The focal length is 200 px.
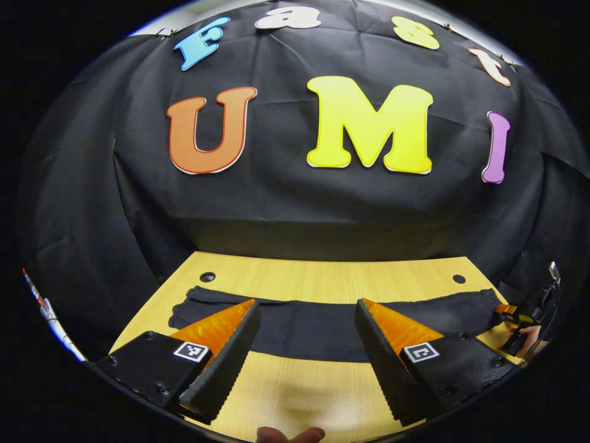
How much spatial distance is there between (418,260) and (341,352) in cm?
47.9

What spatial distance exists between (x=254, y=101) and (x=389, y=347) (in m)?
0.609

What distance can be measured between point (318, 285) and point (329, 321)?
0.502 ft

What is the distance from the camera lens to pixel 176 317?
37.4cm

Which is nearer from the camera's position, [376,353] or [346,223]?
[376,353]

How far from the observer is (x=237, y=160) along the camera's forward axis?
1.695ft

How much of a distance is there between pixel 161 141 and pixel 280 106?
0.423m

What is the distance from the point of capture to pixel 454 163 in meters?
0.415

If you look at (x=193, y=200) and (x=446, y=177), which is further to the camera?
(x=193, y=200)

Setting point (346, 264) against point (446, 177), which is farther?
point (346, 264)

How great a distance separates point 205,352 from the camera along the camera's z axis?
6.5 centimetres

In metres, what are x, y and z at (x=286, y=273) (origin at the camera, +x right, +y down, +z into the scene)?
(-0.030, 0.185, 0.597)

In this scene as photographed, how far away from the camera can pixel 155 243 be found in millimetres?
665

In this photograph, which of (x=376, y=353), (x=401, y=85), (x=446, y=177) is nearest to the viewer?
(x=376, y=353)

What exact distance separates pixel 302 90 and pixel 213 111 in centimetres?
26.6

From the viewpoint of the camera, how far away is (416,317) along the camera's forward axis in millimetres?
358

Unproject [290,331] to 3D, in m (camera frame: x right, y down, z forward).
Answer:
(-0.016, 0.274, 0.369)

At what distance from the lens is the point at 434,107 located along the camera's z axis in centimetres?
35.9

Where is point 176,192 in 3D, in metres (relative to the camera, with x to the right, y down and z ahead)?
(-0.401, -0.109, 0.572)

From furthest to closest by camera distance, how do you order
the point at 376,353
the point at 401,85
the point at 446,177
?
the point at 446,177
the point at 401,85
the point at 376,353

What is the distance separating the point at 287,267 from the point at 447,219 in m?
0.562

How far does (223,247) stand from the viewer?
0.675 meters

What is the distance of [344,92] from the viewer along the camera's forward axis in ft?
1.298
